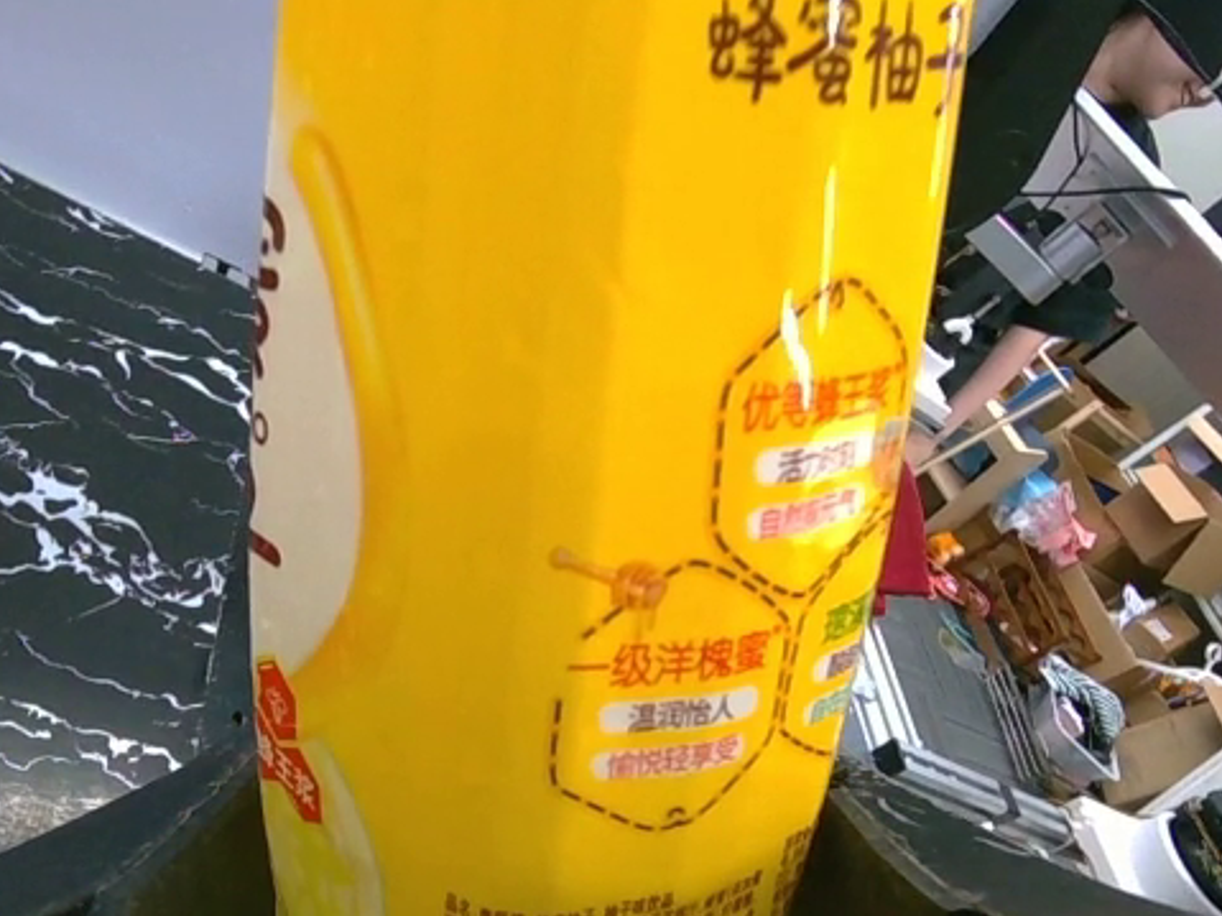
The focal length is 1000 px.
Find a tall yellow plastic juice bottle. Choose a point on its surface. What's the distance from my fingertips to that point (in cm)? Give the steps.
Where the fingertips would meet: at (529, 723), depth ≈ 14.9 cm
Tall yellow plastic juice bottle: at (598, 241), depth ≈ 6.4 cm
Ahead = object depth - fingertip depth = 6.4 - 14.9 = -8.5 cm
Right of the fingertips ≈ 0.6 cm
Down from the fingertips ≈ -4.2 cm
Total distance = √(ahead² + right² + down²) = √((-8.5)² + 0.6² + (-4.2)²) = 9.5 cm
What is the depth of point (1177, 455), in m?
3.664
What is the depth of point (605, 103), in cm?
6.1
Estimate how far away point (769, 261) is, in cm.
6.6
